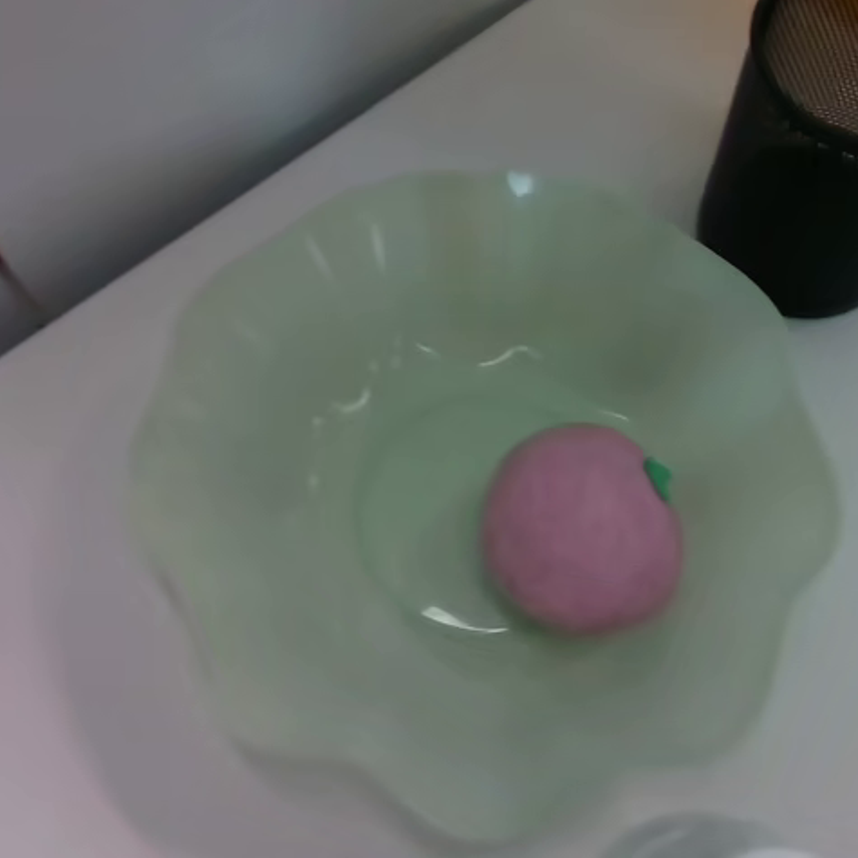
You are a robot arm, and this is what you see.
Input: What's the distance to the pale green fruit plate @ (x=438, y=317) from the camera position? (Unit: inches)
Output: I'd say 16.0 in.
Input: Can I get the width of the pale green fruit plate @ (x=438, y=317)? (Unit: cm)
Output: Approximately 21.1 cm.
